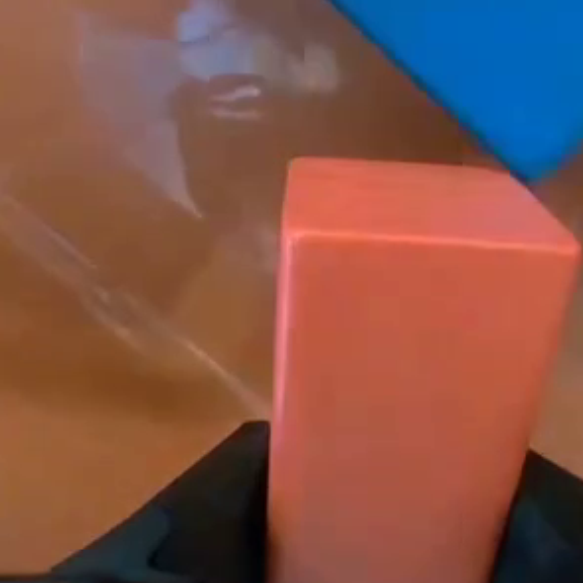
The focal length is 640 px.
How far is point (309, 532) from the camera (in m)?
0.080
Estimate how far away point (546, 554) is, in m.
0.072
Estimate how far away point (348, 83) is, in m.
0.112
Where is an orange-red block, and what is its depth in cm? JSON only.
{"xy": [429, 255], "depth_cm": 6.5}
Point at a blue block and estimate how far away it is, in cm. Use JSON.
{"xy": [530, 52], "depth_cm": 7.9}
